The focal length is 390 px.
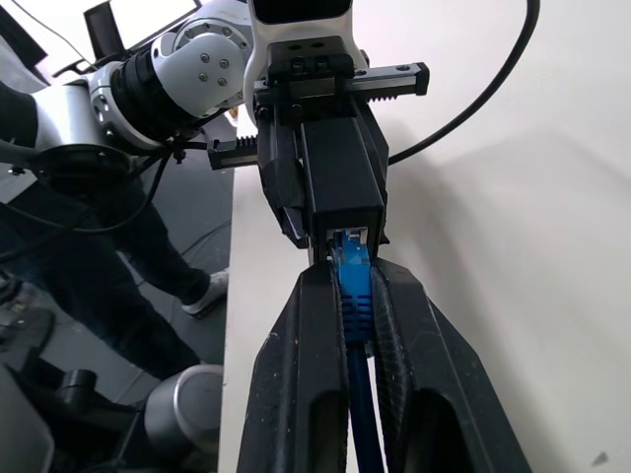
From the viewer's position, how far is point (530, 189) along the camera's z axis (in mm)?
235

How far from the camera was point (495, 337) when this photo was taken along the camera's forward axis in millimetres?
188

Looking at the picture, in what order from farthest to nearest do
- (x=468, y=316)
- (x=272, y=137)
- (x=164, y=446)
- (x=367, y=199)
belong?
1. (x=164, y=446)
2. (x=468, y=316)
3. (x=272, y=137)
4. (x=367, y=199)

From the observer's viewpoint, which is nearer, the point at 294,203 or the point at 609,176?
the point at 294,203

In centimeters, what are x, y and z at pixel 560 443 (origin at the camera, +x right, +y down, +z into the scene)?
(9.9, 8.3, 15.2)

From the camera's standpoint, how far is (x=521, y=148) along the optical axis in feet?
0.85

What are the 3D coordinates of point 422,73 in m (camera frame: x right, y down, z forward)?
(0.045, -0.066, 0.157)

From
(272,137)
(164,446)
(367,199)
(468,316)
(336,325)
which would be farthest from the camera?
(164,446)

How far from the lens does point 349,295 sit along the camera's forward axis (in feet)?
0.28

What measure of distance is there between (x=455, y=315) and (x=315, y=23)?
155mm

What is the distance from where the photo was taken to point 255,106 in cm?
15.3

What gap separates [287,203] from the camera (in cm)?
11.6

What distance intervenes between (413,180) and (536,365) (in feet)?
0.47

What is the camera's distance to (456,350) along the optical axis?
0.214 ft

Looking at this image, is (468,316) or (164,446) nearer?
(468,316)

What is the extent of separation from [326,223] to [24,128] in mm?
255

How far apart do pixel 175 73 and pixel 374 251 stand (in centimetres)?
19.0

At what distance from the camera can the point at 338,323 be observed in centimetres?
6.9

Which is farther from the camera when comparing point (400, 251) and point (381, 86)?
point (400, 251)

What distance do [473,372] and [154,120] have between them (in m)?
0.25

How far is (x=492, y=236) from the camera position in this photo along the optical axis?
0.736ft

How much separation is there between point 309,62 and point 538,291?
156mm

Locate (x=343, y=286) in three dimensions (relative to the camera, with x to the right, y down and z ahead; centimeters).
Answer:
(0.7, 1.1, 8.7)
